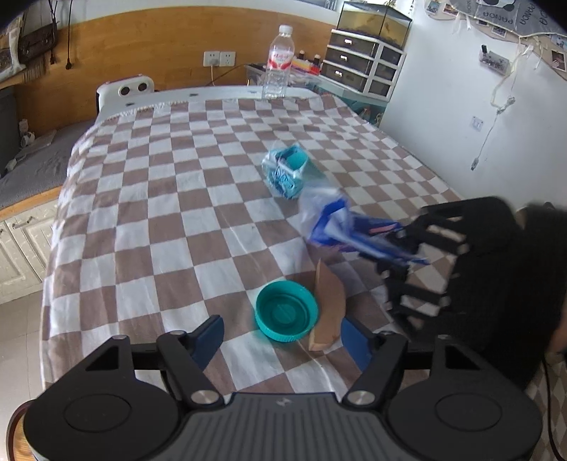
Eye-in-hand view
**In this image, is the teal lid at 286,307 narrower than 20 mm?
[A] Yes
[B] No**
[B]

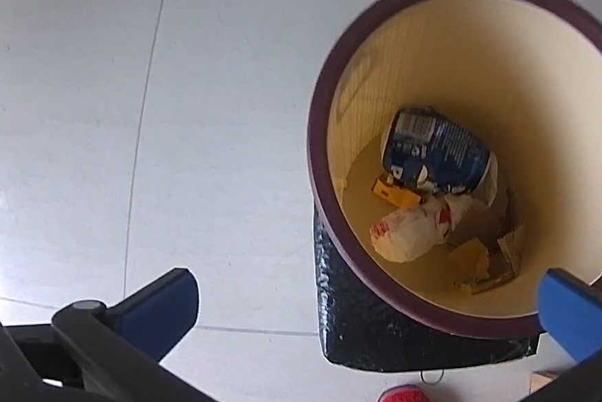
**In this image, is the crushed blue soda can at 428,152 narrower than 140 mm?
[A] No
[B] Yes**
[B]

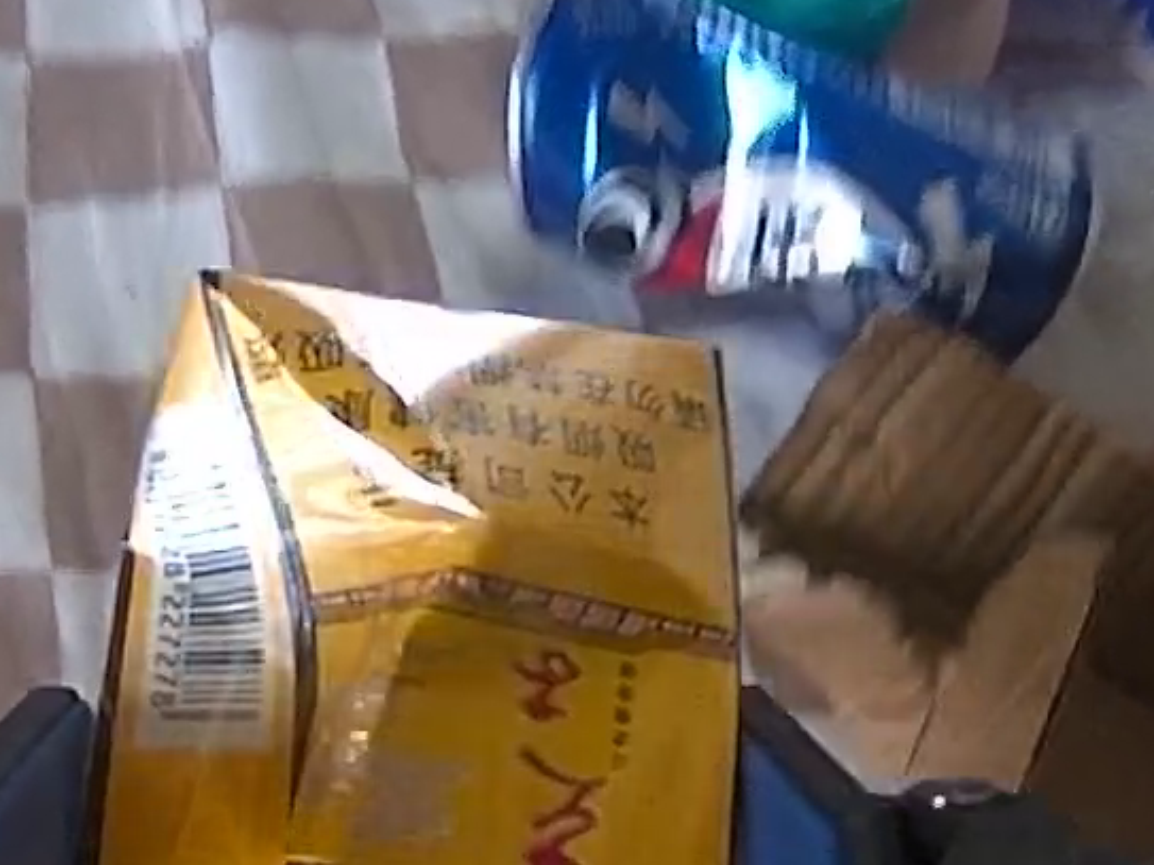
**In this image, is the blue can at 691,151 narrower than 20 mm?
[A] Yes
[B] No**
[B]

